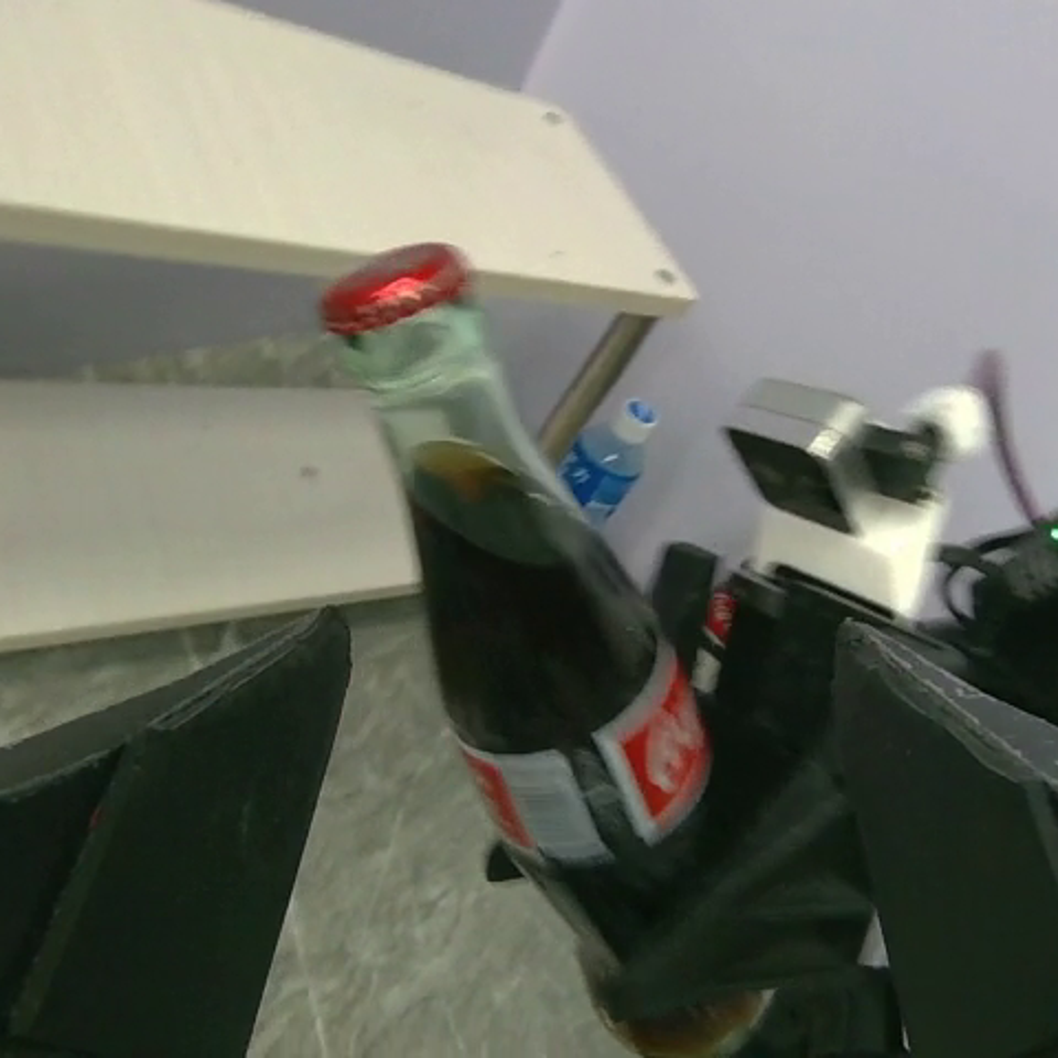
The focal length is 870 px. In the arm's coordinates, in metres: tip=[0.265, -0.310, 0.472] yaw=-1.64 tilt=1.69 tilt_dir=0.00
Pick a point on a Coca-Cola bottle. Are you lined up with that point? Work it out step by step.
Coca-Cola bottle: pixel (565, 688)
Going straight down, the gripper lands at: (375, 887)
Offset right in the picture ≈ 0.012 m
Offset up in the picture ≈ 0.015 m
Picture right, in the arm's axes = (cos(yaw), sin(yaw)) = (cos(-1.64), sin(-1.64)) = (-0.069, -0.998)
Picture up, in the arm's axes = (-sin(yaw), cos(yaw)) = (0.998, -0.069)
Move = offset right * picture right + offset up * picture up = 0.012 * (-0.069, -0.998) + 0.015 * (0.998, -0.069) = (0.014, -0.013) m
New position = tip + move = (0.265, -0.310) + (0.014, -0.013) = (0.279, -0.323) m
Length of the move = sqrt(0.014^2 + (-0.013)^2) = 0.019 m
Lined up (within 0.02 m)? 0.019 < 0.02, so yes
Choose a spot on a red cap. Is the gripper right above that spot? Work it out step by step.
Red cap: pixel (408, 281)
Going straight down, the gripper lands at: (375, 887)
Offset right in the picture ≈ -0.050 m (measured parallel to the ground, though from here the point appears right of the landing spot)
Offset up in the picture ≈ 0.040 m
Picture right, in the arm's axes = (cos(yaw), sin(yaw)) = (cos(-1.64), sin(-1.64)) = (-0.069, -0.998)
Picture up, in the arm's axes = (-sin(yaw), cos(yaw)) = (0.998, -0.069)
Move = offset right * picture right + offset up * picture up = -0.050 * (-0.069, -0.998) + 0.040 * (0.998, -0.069) = (0.043, 0.047) m
New position = tip + move = (0.265, -0.310) + (0.043, 0.047) = (0.308, -0.263) m
Length of the move = sqrt(0.043^2 + 0.047^2) = 0.064 m
Lined up (within 0.02 m)? 0.064 >= 0.02, so no
